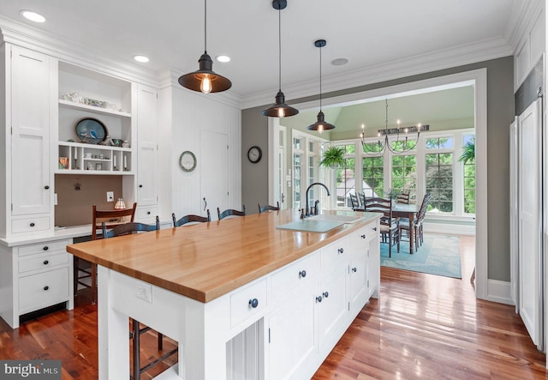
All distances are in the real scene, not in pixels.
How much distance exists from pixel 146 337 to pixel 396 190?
21.8ft

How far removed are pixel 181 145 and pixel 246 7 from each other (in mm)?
2128

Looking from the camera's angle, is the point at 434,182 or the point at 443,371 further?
the point at 434,182

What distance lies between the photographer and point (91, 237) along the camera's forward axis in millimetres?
3354

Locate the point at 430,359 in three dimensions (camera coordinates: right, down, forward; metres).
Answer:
(1.10, 1.19, 2.00)

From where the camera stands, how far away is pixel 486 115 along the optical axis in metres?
3.07

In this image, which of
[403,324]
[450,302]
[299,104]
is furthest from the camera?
[299,104]

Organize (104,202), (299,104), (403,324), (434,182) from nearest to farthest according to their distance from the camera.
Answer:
(403,324), (104,202), (299,104), (434,182)

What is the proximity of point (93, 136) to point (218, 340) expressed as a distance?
3.44m

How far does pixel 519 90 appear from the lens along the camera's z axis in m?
2.73

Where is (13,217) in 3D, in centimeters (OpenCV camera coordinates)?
(-243, 26, 266)

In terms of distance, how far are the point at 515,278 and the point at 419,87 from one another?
229cm

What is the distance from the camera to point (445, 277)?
3.69 metres

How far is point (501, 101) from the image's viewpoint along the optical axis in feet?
9.87

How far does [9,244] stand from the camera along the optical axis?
8.14 feet

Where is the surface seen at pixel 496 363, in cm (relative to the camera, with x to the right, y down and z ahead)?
(153, 119, 196)

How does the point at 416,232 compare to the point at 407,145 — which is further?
the point at 407,145

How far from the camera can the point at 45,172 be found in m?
2.87

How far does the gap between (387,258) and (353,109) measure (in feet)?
14.5

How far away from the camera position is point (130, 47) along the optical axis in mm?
3199

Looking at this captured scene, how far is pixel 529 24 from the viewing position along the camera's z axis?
7.77 ft

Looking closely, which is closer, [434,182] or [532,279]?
[532,279]

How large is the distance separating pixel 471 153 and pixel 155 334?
260 inches
